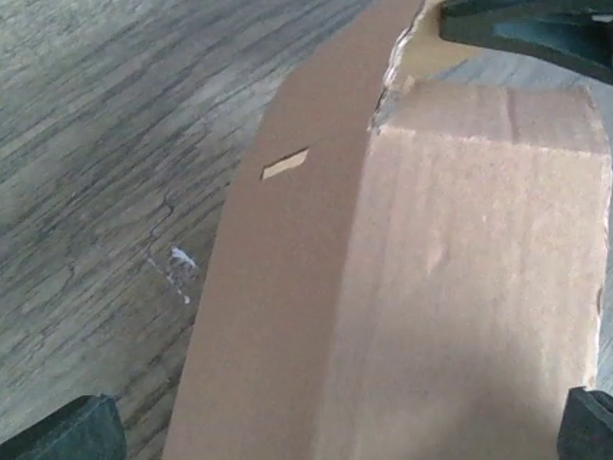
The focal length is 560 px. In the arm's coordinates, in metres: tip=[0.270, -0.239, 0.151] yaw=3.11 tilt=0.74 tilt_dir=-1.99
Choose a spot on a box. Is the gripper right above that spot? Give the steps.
Box: pixel (395, 335)
Spot straight below the gripper: (325, 421)
Gap right in the image ≈ 0.013 m
Gap up in the image ≈ 0.015 m
Image right, in the arm's axes = (cos(yaw), sin(yaw)) = (cos(3.11), sin(3.11)) = (-1.000, 0.032)
Image up, in the arm's axes = (-sin(yaw), cos(yaw)) = (-0.032, -1.000)
Move = gap right × image right + gap up × image up = 0.013 × (-1.000, 0.032) + 0.015 × (-0.032, -1.000) = (-0.013, -0.015) m
New position = tip + move = (0.270, -0.239) + (-0.013, -0.015) = (0.257, -0.254) m
Distance to move = √((-0.013)² + (-0.015)²) = 0.01985 m
Lined up (within 0.02 m)? 0.01985 < 0.02, so yes
